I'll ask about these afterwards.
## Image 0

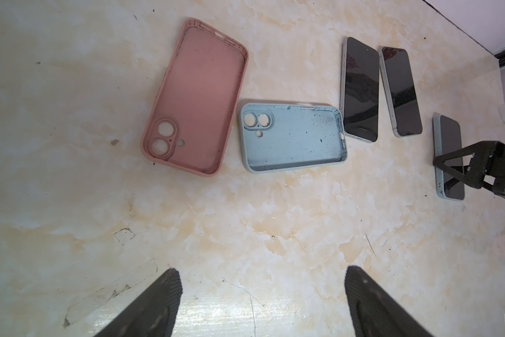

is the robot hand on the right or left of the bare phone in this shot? left
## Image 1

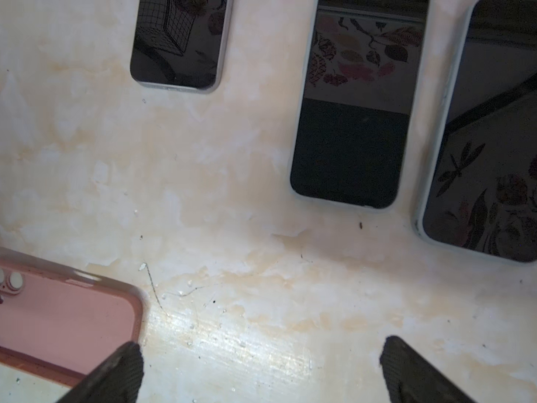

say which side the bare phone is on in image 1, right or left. left
